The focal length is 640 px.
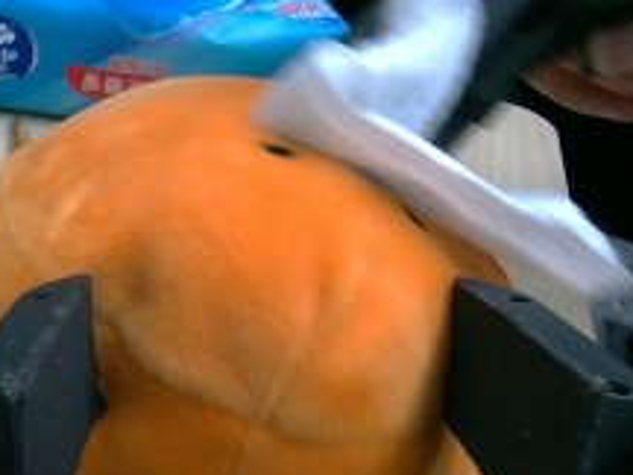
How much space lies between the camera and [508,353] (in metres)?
0.086

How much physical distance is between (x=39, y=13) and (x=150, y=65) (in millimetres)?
49

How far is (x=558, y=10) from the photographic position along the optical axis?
13.9 centimetres

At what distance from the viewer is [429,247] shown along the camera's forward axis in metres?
0.101

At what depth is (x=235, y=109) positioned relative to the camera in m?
0.108

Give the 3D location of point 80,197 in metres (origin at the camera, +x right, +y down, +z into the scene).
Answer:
(-0.036, -0.006, 0.093)

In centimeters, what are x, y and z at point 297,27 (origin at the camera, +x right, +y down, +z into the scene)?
(-1.0, -9.3, 29.1)

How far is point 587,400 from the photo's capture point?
73mm

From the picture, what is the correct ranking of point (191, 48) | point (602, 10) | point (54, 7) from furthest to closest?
1. point (191, 48)
2. point (54, 7)
3. point (602, 10)

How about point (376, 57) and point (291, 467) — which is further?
point (376, 57)

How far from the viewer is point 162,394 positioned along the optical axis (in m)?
0.084

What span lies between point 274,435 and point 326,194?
0.035m

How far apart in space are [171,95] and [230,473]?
0.225 ft

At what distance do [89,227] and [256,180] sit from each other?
1.01 inches

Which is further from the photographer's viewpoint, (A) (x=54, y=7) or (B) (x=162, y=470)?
(A) (x=54, y=7)

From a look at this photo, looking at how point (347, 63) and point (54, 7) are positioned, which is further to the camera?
point (54, 7)

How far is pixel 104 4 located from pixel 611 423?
247 millimetres

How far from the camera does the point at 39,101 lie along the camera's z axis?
26.7 cm

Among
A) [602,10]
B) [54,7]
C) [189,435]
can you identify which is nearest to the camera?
[189,435]

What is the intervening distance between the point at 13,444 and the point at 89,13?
23.2 centimetres

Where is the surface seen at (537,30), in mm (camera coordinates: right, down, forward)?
(43, -41, 138)

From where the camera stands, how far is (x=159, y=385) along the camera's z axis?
84 mm

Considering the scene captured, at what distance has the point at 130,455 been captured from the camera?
0.085 meters
